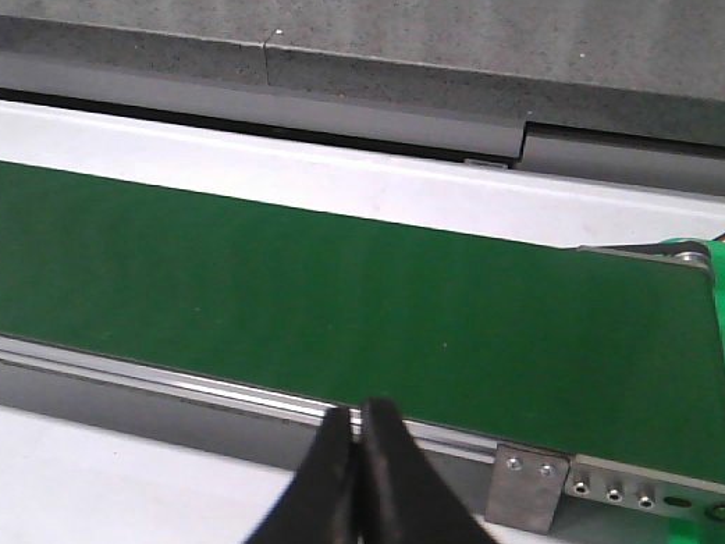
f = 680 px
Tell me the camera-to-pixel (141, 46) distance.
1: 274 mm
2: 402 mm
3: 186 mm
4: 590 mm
4: 590 mm
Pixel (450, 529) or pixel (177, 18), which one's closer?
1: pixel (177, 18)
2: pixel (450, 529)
2: pixel (450, 529)
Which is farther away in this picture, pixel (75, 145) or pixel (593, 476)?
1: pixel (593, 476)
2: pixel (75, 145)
2: pixel (75, 145)
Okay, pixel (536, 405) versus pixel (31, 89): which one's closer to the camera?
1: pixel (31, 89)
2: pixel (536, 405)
2: pixel (536, 405)
